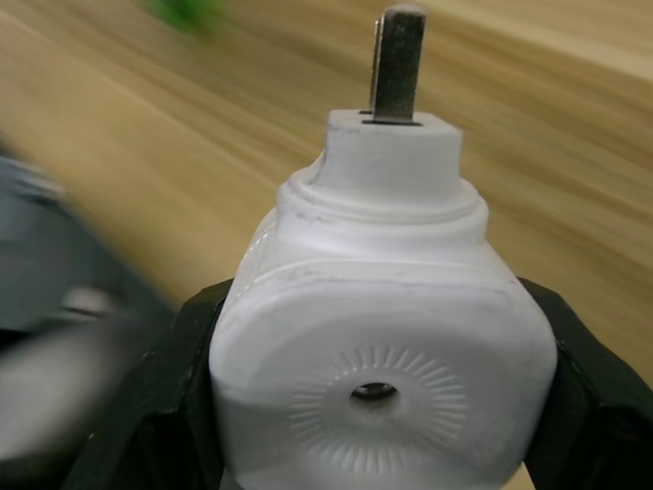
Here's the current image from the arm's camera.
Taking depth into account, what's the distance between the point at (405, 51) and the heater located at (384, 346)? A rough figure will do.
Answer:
Straight line: 5 centimeters.
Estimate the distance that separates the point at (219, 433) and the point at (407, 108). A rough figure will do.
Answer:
It comes to 6 centimeters.
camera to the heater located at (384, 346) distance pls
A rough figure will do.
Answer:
Roughly 6 centimeters from the viewpoint.
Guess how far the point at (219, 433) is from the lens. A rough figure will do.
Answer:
7 centimeters.
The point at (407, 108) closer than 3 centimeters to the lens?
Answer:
No.
